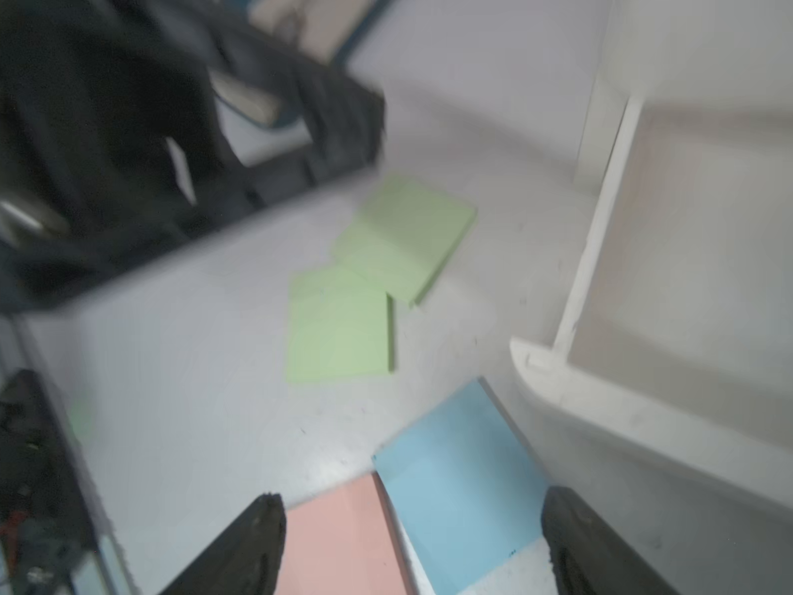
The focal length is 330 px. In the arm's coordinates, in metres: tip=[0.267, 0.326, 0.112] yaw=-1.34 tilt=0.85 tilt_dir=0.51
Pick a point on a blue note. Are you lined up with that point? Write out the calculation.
Blue note: pixel (459, 467)
Spot straight below the gripper: (443, 468)
Error right in the picture ≈ 0.008 m
Error up in the picture ≈ 0.001 m
Picture right, in the arm's axes = (cos(yaw), sin(yaw)) = (cos(-1.34), sin(-1.34)) = (0.229, -0.973)
Picture up, in the arm's axes = (-sin(yaw), cos(yaw)) = (0.973, 0.229)
Move = error right × picture right + error up × picture up = 0.008 × (0.229, -0.973) + 0.001 × (0.973, 0.229) = (0.003, -0.008) m
Goal = tip + move = (0.267, 0.326) + (0.003, -0.008) = (0.270, 0.318) m
Distance to move = √(0.003² + (-0.008)²) = 0.009 m
Lined up (within 0.02 m)? 0.009 < 0.02, so yes
